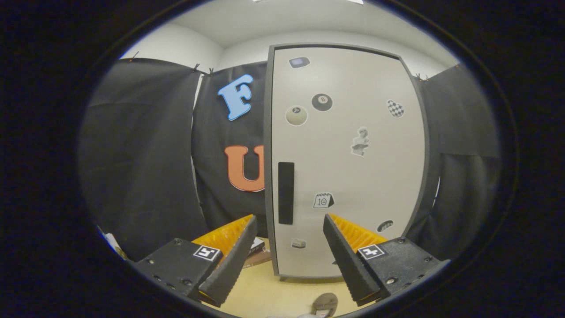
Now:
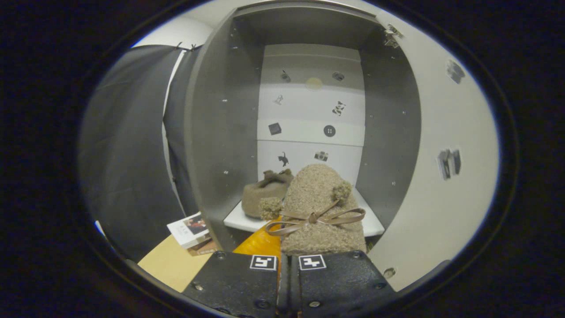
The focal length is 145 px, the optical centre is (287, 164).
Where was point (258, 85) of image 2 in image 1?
hidden
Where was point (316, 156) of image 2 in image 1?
hidden
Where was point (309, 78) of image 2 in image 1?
hidden
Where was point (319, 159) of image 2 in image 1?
hidden
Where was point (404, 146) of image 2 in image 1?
hidden
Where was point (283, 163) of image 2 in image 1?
hidden
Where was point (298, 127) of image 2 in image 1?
hidden
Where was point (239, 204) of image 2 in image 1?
hidden
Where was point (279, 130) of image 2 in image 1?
hidden
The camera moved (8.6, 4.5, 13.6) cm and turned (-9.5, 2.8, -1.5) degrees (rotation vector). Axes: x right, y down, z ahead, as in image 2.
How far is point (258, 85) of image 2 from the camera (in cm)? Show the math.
In image 1: hidden, so can't triangulate
Depth by eye ≈ 40.7 cm
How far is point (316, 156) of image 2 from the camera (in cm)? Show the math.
In image 1: hidden, so can't triangulate
Depth by eye ≈ 45.8 cm
